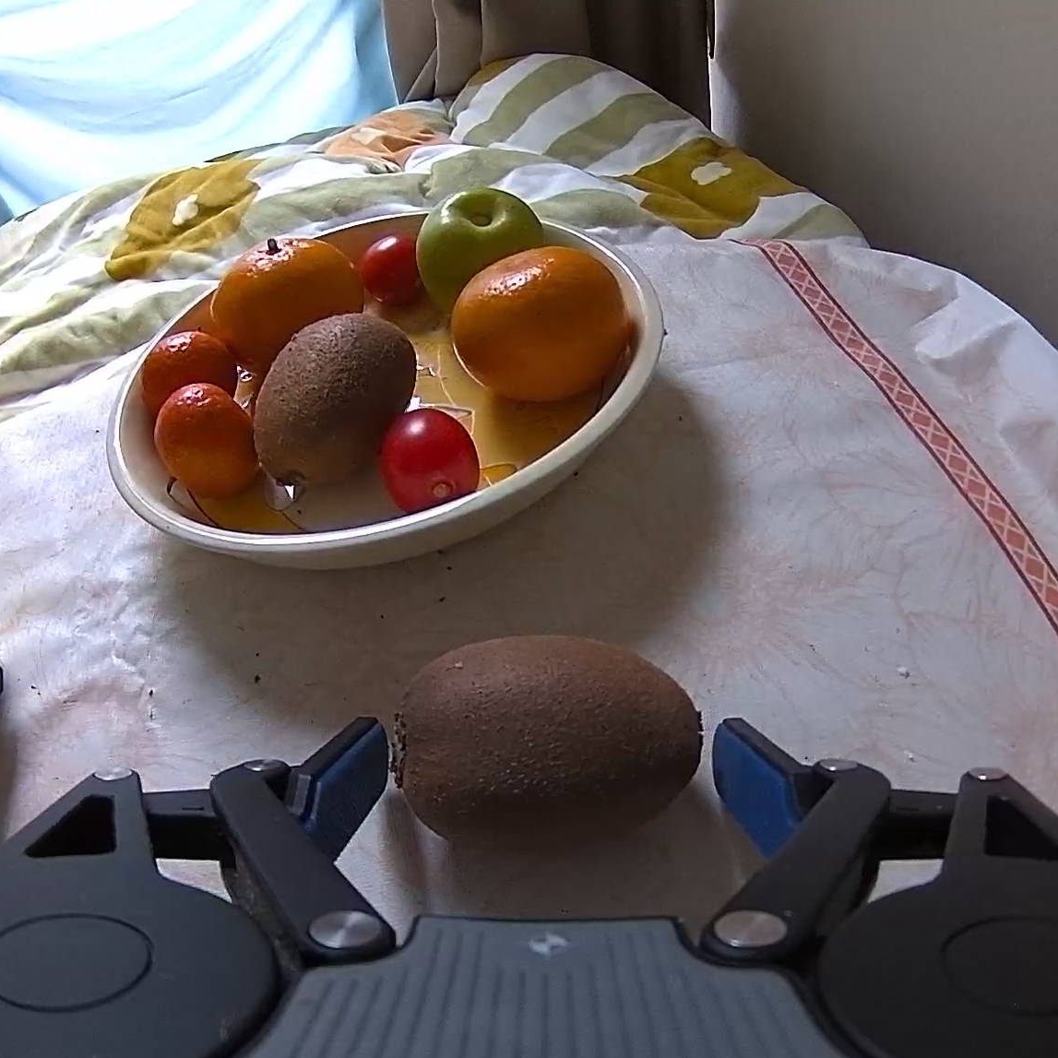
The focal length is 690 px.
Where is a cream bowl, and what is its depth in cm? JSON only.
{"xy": [351, 550], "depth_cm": 16.7}
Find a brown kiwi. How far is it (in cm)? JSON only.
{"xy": [550, 734], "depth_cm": 11.8}
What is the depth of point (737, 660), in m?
0.18
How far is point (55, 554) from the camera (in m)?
0.22
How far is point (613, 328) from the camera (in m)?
0.21
